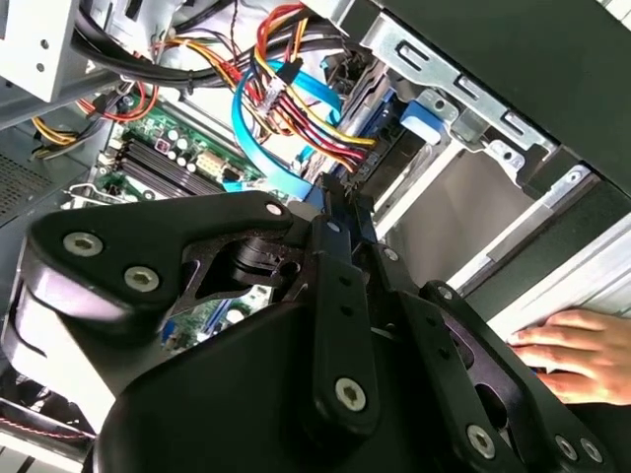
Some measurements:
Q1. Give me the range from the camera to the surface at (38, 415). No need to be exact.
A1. 31 centimetres

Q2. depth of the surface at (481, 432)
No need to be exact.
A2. 7 centimetres

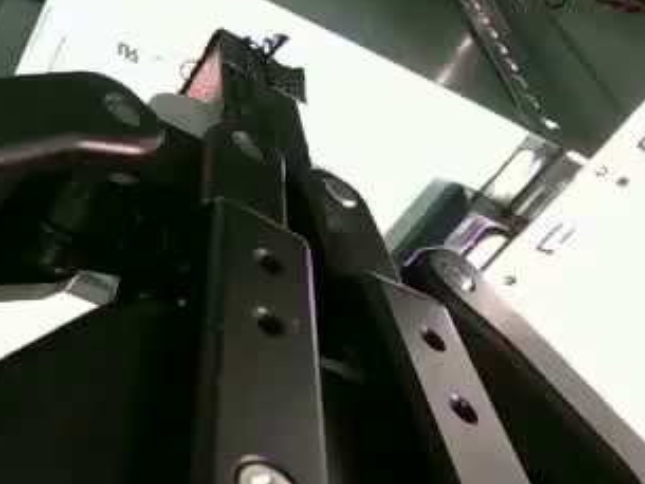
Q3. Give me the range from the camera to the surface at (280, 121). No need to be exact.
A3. 14 centimetres

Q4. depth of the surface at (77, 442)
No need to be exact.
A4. 7 centimetres

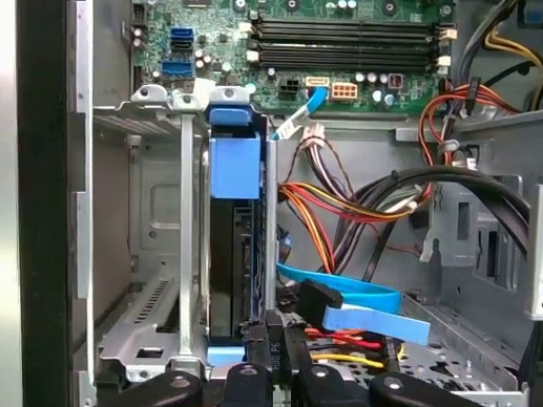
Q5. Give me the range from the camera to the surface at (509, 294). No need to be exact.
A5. 26 centimetres

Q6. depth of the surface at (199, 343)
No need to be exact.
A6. 19 centimetres

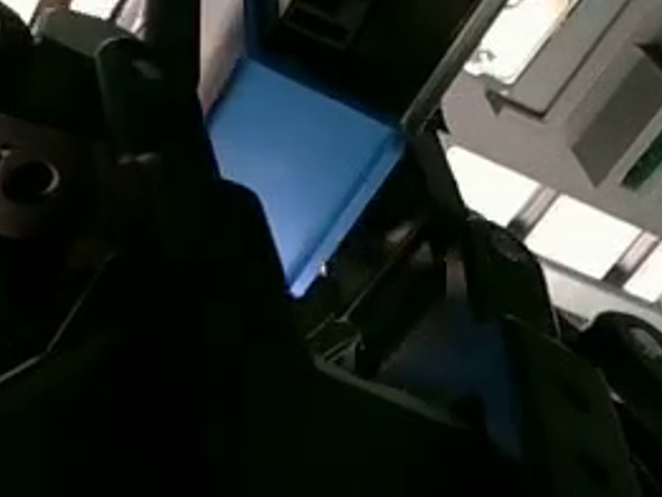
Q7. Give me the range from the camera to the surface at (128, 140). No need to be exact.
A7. 10 centimetres

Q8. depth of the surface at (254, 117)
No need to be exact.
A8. 11 centimetres

